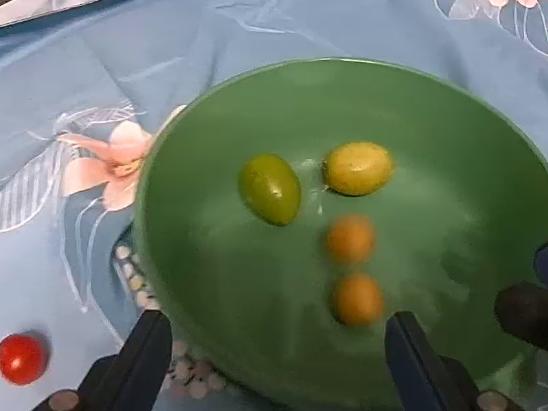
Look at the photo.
If the robot turned its wrist camera as little as possible so that the green bowl near <173, 204> just slipped out of view, would it turn right or left? Answer in JSON. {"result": "right"}
If a finger tracing straight across the picture must touch the green fruit near <269, 188> before the yellow fruit near <358, 168>, does it start from the right or left? Answer in JSON. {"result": "left"}
Suppose the yellow fruit near <358, 168> stays put and the green fruit near <269, 188> is blown toward it. Would the green fruit near <269, 188> drift to the right in the photo? Answer in JSON. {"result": "yes"}
